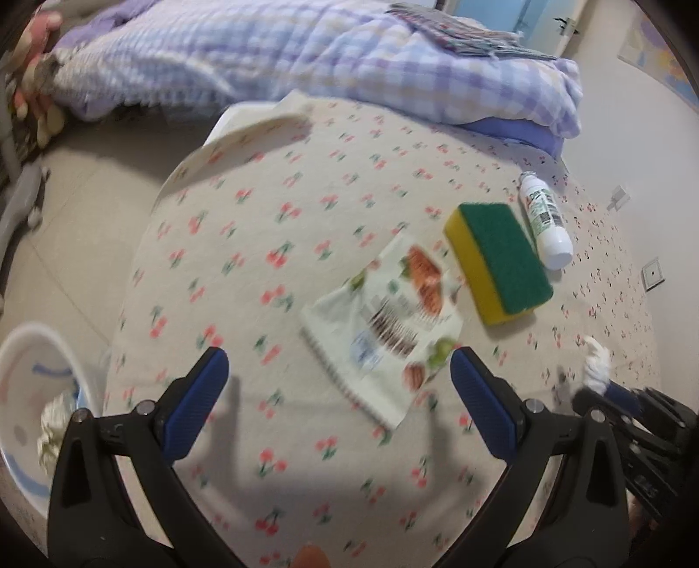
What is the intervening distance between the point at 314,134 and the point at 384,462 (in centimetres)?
26.3

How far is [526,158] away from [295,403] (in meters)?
0.40

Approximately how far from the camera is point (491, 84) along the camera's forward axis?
8.12 inches

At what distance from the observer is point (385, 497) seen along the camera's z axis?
105mm

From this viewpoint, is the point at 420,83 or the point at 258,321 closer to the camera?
the point at 258,321

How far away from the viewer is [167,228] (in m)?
0.17

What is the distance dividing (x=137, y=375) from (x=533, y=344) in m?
0.28

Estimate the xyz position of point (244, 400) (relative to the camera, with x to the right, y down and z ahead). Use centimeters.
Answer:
(-4.9, 6.5, 12.3)

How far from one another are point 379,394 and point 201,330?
10.6cm

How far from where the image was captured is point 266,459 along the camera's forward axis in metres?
0.11

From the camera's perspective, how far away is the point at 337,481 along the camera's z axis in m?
0.11

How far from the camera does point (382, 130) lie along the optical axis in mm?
251

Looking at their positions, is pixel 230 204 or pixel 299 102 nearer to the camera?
pixel 230 204

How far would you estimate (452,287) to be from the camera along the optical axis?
0.16m

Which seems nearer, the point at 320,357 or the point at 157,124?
the point at 320,357

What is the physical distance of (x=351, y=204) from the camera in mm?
194

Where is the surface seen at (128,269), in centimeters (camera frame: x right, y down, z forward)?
(-46.2, -1.2, 45.7)
